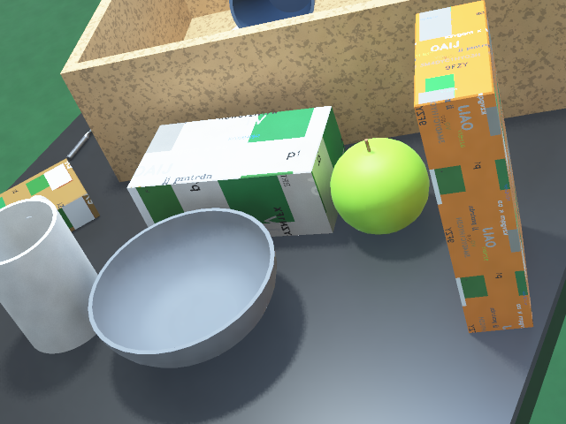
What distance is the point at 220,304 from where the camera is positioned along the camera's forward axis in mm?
615

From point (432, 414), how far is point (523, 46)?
295mm

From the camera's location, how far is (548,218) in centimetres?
58.7

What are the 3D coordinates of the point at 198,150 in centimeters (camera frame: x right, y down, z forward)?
(-6.6, -4.8, 66.6)

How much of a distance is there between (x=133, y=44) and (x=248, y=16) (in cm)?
11.8

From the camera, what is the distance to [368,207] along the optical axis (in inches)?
23.05

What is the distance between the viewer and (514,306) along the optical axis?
20.16 inches

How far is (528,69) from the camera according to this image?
0.651 meters

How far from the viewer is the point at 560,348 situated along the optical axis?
5.224 feet

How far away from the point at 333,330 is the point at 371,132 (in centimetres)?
20.6

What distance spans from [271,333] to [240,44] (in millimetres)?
231

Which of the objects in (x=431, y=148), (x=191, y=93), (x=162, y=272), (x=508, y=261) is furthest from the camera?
(x=191, y=93)

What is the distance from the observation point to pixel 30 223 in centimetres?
63.7

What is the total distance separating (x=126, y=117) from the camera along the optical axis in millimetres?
730

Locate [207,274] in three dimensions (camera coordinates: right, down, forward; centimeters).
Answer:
(-5.7, 4.7, 63.9)

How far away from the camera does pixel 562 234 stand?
0.573 m

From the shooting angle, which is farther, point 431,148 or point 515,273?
point 515,273

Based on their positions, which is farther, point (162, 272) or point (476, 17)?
point (162, 272)

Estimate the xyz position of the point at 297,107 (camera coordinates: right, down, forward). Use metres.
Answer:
(0.012, -0.086, 0.701)

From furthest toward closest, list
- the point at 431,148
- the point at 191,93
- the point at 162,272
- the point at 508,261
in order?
the point at 191,93 → the point at 162,272 → the point at 508,261 → the point at 431,148

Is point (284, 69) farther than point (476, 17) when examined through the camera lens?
Yes

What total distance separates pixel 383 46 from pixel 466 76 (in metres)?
0.231

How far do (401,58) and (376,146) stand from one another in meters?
0.098
